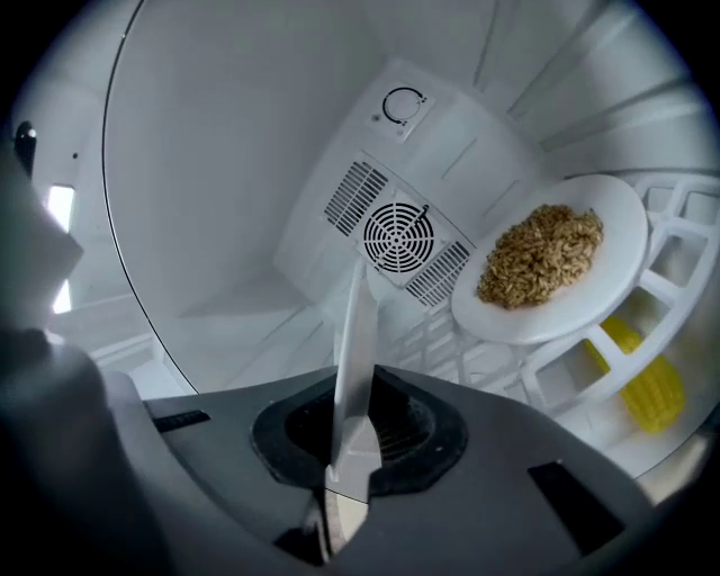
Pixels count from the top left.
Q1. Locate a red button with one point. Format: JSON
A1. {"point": null}

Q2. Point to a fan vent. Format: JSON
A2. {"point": [399, 237]}

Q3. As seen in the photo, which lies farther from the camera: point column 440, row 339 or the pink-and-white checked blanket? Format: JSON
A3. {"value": null}

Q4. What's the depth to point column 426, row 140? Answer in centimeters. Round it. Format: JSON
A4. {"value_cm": 13}

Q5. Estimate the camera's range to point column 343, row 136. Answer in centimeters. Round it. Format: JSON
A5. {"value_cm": 16}

